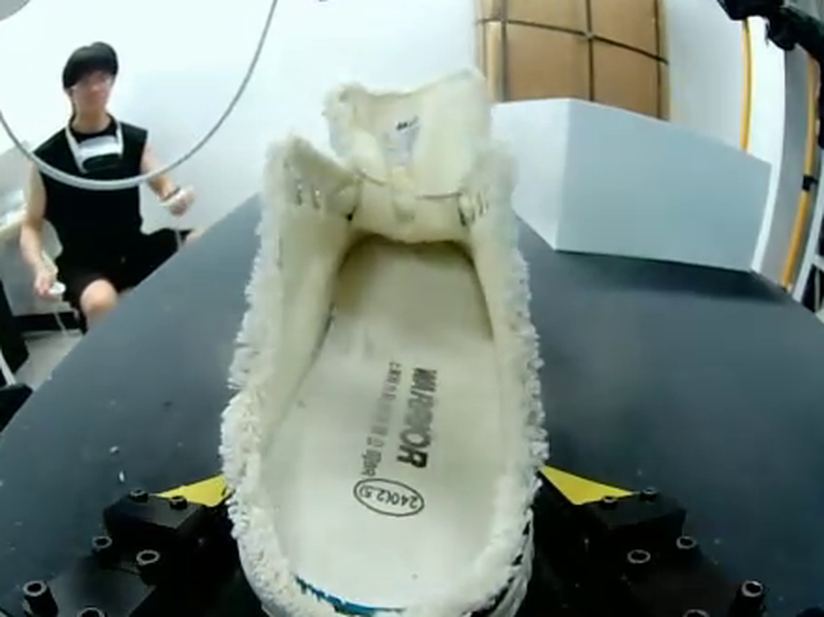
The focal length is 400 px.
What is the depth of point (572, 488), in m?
0.087
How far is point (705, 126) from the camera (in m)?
1.158
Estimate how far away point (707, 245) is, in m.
0.329
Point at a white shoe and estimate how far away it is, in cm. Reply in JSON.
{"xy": [385, 434], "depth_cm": 11.2}
